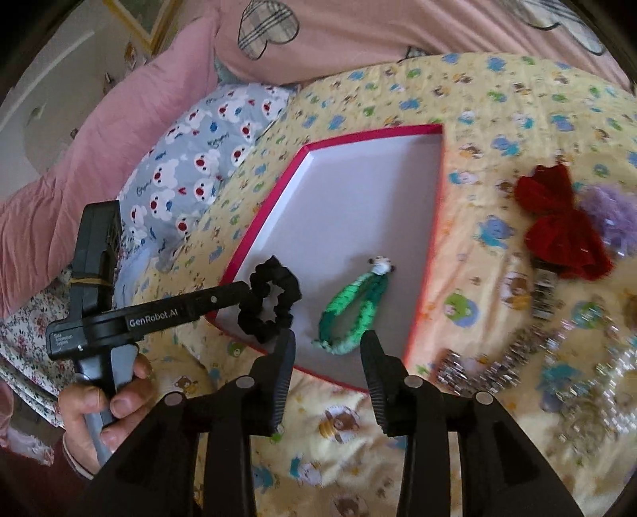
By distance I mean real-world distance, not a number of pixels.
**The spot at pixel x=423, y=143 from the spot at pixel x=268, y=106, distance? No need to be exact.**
~44 centimetres

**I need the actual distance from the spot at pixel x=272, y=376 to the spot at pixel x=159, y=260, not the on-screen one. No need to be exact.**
~50 centimetres

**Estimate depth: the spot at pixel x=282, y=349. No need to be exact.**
~10 centimetres

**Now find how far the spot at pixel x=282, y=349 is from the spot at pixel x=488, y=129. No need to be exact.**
~32 centimetres

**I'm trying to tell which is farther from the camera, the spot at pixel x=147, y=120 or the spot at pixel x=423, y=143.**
the spot at pixel x=147, y=120

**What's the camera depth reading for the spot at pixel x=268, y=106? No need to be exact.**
~50 centimetres

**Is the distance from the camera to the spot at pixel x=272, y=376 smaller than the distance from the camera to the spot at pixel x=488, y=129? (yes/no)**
yes

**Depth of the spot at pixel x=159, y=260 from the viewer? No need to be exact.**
~45 centimetres

